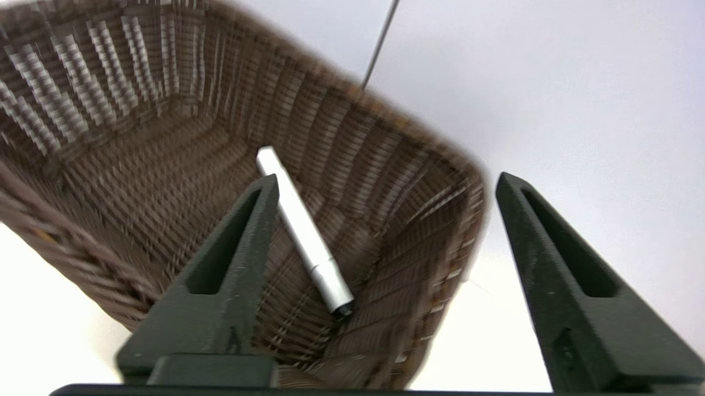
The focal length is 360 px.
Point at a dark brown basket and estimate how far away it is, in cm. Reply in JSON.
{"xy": [137, 165], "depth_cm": 27.3}
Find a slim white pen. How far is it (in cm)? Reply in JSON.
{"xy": [303, 231], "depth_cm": 26.4}
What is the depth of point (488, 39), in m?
0.201
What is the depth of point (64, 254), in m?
0.136
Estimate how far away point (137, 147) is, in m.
0.281
